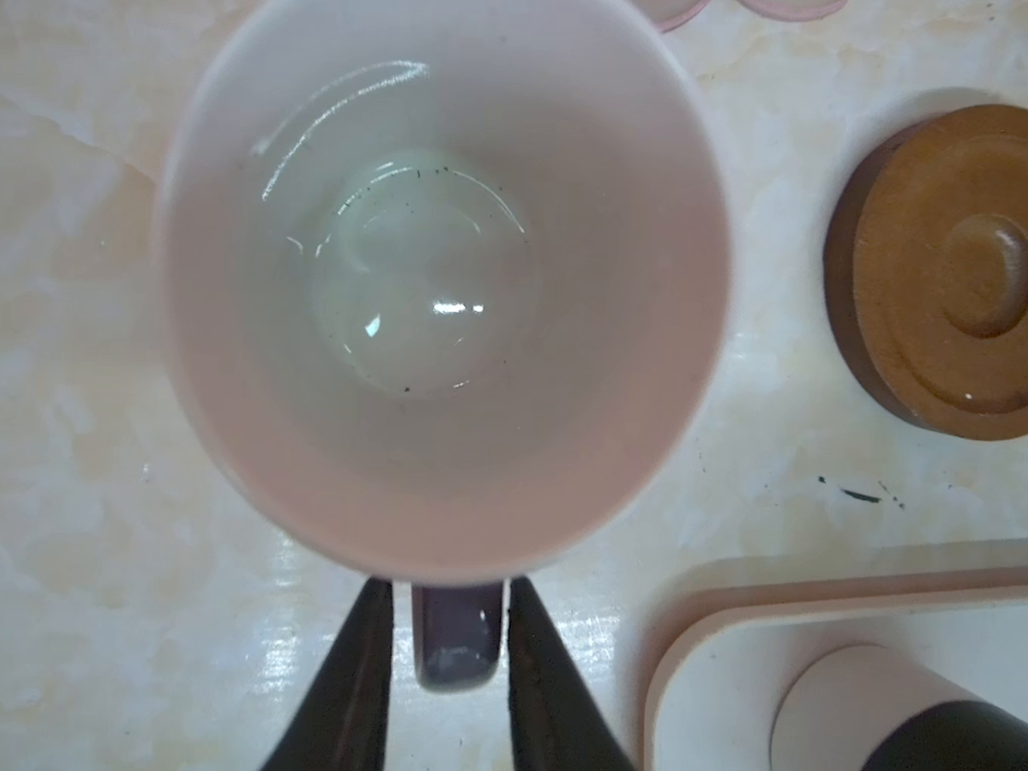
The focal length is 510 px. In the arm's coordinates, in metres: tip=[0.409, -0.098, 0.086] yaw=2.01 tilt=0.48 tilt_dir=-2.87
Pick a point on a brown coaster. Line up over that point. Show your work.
Brown coaster: at (974, 239)
Going straight down, the gripper lands at: (444, 603)
Offset right in the image ≈ 0.196 m
Offset up in the image ≈ 0.076 m
Image right, in the arm's axes = (cos(yaw), sin(yaw)) = (cos(2.01), sin(2.01)) = (-0.425, 0.905)
Image up, in the arm's axes = (-sin(yaw), cos(yaw)) = (-0.905, -0.425)
Move = offset right * image right + offset up * image up = 0.196 * (-0.425, 0.905) + 0.076 * (-0.905, -0.425) = (-0.152, 0.145) m
Target = tip + move = (0.409, -0.098) + (-0.152, 0.145) = (0.257, 0.047) m
Length of the move = sqrt((-0.152)^2 + 0.145^2) = 0.210 m
Lined up before moving (within 0.02 m)? 0.210 >= 0.02, so no
